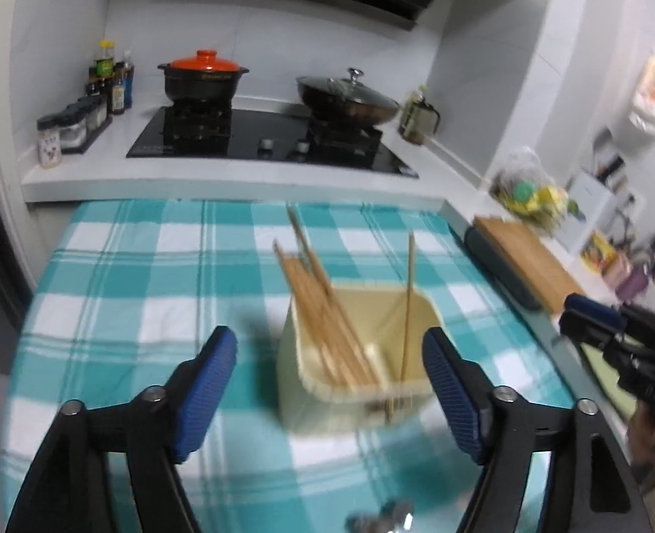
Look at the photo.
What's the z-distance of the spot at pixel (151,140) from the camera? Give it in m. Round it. I'd say 0.62 m.
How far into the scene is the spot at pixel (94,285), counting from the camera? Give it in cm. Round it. The depth is 37 cm.
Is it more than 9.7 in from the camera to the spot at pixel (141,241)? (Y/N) Y
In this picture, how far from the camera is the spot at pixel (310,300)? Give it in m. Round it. Its depth is about 0.31 m.
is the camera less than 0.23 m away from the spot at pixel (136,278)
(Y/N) N
